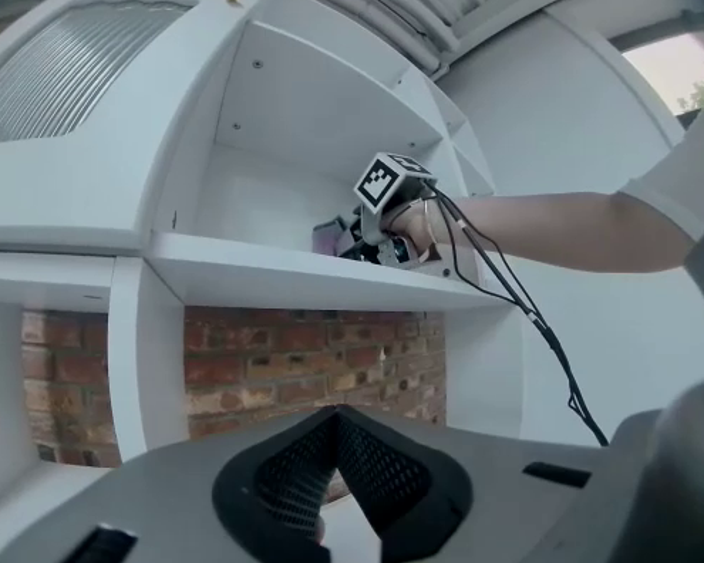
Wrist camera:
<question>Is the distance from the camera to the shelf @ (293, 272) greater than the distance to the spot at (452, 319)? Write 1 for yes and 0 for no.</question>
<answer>0</answer>
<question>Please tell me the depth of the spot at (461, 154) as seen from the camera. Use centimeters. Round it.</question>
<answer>43 cm.</answer>
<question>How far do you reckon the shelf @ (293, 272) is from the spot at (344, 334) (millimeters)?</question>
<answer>418 mm.</answer>
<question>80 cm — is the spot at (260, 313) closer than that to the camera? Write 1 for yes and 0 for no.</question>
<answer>1</answer>
